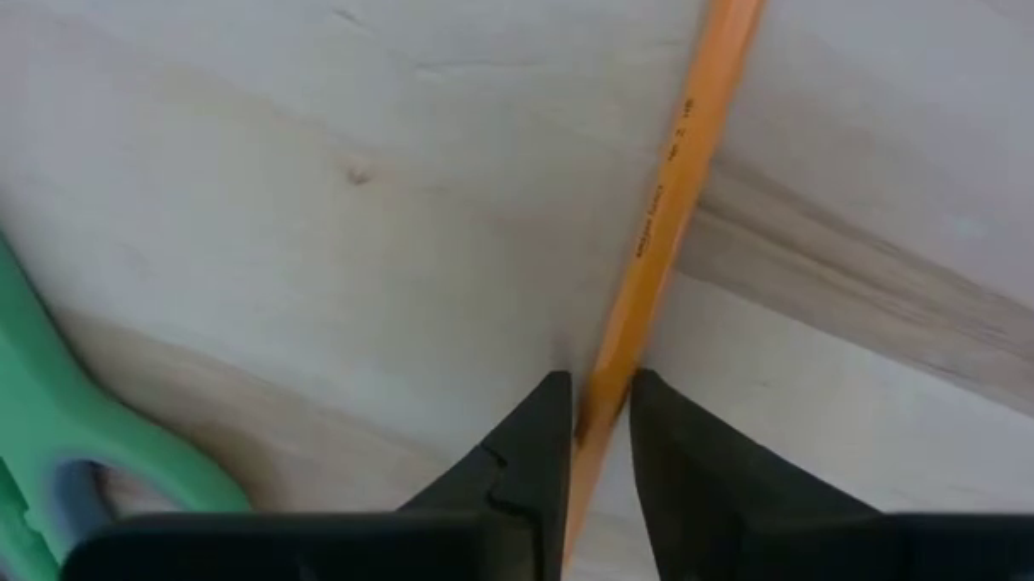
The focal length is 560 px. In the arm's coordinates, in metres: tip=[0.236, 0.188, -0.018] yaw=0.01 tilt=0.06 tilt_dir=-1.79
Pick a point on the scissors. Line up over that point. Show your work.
Scissors: at (70, 430)
Going straight down, the gripper lands at: (598, 397)
Offset right in the picture ≈ -0.094 m
Offset up in the picture ≈ 0.001 m
Picture right, in the arm's axes = (cos(yaw), sin(yaw)) = (cos(0.01), sin(0.01)) = (1.000, 0.010)
Picture up, in the arm's axes = (-sin(yaw), cos(yaw)) = (-0.010, 1.000)
Move = offset right * picture right + offset up * picture up = -0.094 * (1.000, 0.010) + 0.001 * (-0.010, 1.000) = (-0.094, 0.000) m
New position = tip + move = (0.236, 0.188) + (-0.094, 0.000) = (0.142, 0.188) m
Length of the move = sqrt((-0.094)^2 + 0.000^2) = 0.094 m
Lined up before moving (within 0.02 m)? 0.094 >= 0.02, so no
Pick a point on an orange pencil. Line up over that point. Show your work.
Orange pencil: at (699, 109)
Going straight down, the gripper lands at: (598, 397)
Offset right in the picture ≈ 0.013 m
Offset up in the picture ≈ 0.054 m
Picture right, in the arm's axes = (cos(yaw), sin(yaw)) = (cos(0.01), sin(0.01)) = (1.000, 0.010)
Picture up, in the arm's axes = (-sin(yaw), cos(yaw)) = (-0.010, 1.000)
Move = offset right * picture right + offset up * picture up = 0.013 * (1.000, 0.010) + 0.054 * (-0.010, 1.000) = (0.012, 0.054) m
New position = tip + move = (0.236, 0.188) + (0.012, 0.054) = (0.248, 0.242) m
Length of the move = sqrt(0.012^2 + 0.054^2) = 0.055 m
Lined up before moving (within 0.02 m)? 0.055 >= 0.02, so no
